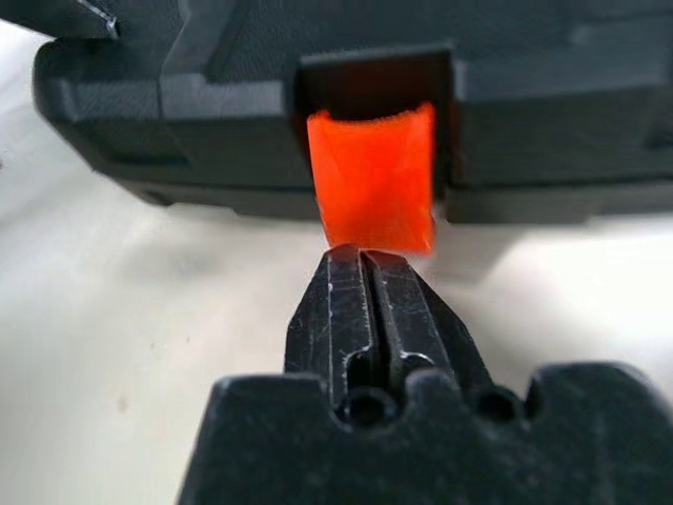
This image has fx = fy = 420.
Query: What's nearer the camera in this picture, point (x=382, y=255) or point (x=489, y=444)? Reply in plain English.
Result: Point (x=489, y=444).
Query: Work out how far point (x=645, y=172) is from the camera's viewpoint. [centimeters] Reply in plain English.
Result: 9.0 centimeters or so.
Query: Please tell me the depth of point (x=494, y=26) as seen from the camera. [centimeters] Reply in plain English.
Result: The camera is 8.0 centimeters from point (x=494, y=26).
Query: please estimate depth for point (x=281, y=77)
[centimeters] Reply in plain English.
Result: It's 9.1 centimeters away.
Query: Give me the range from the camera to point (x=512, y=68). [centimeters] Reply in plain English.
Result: I'd say 7.7 centimeters.
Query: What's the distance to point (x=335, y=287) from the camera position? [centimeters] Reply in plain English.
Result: Roughly 8.3 centimeters.
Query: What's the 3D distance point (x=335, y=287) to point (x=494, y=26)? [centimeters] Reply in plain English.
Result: They're about 5.9 centimeters apart.
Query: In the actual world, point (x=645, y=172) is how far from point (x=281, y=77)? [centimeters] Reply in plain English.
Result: Roughly 8.2 centimeters in a straight line.
